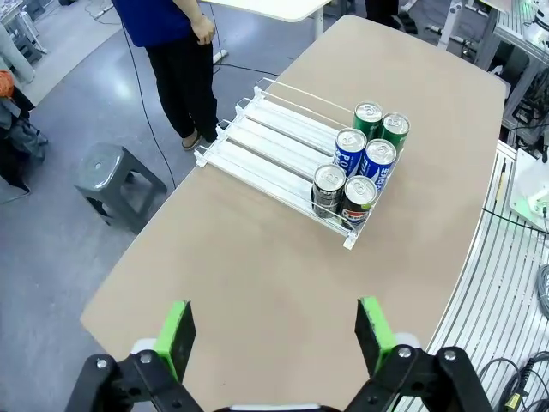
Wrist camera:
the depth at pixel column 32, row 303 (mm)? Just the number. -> 1413
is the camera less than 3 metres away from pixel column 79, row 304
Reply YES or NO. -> YES
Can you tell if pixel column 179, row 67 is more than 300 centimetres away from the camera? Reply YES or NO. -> NO
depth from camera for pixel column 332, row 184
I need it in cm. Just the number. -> 48.3
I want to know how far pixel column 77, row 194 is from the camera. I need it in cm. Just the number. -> 173.0
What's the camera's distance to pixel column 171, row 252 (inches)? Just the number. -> 23.2
